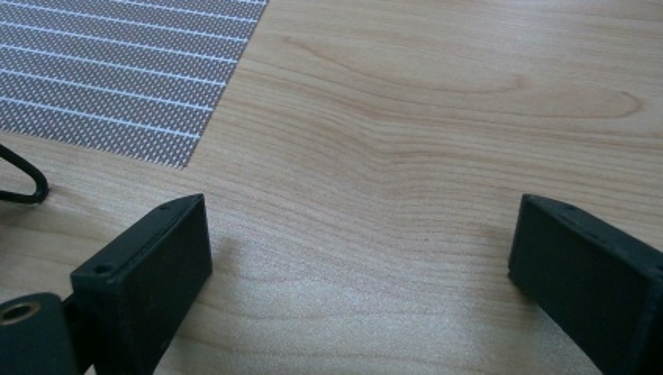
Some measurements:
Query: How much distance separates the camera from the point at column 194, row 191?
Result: The distance between the camera and the point at column 194, row 191 comes out to 11.0 cm.
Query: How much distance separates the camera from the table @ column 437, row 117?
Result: The distance between the camera and the table @ column 437, row 117 comes out to 12.4 cm.
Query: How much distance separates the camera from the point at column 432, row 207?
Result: The distance between the camera and the point at column 432, row 207 comes out to 10.8 cm.
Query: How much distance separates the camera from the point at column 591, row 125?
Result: The distance between the camera and the point at column 591, row 125 comes out to 12.2 cm.
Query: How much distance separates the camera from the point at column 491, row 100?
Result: The distance between the camera and the point at column 491, row 100 comes out to 12.7 cm.
